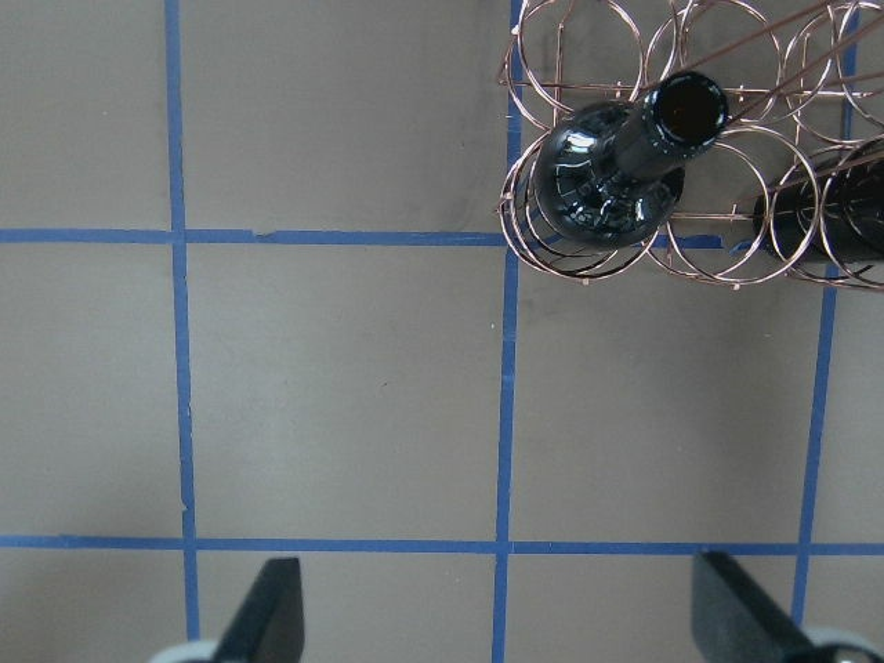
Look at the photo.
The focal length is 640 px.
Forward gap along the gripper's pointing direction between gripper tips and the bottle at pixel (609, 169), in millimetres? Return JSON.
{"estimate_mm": 126}
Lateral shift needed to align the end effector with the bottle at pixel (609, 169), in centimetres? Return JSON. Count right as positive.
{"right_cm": 5.8}
